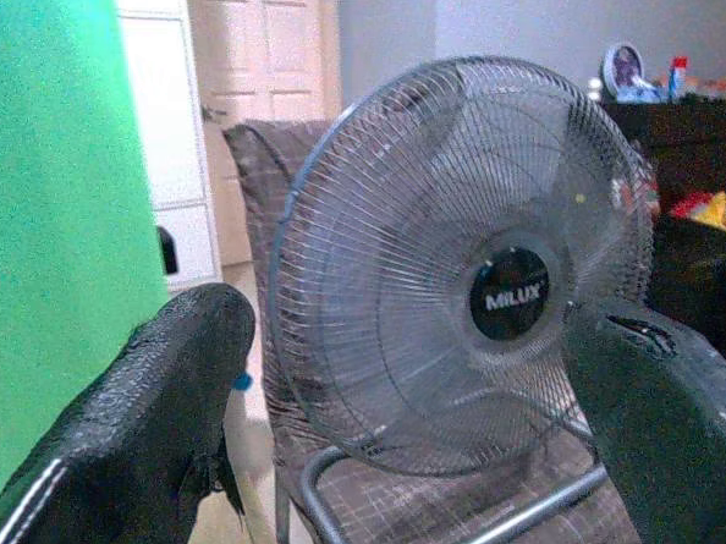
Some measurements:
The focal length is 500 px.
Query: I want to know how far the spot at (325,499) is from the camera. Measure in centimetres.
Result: 63.7 centimetres
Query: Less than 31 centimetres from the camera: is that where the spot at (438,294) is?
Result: No
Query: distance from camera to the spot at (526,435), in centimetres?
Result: 57.4 centimetres
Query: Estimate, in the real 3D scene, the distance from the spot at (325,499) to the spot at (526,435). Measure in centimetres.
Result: 26.3 centimetres
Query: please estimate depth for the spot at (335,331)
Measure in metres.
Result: 0.459 metres
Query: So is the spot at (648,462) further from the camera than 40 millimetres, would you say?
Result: Yes
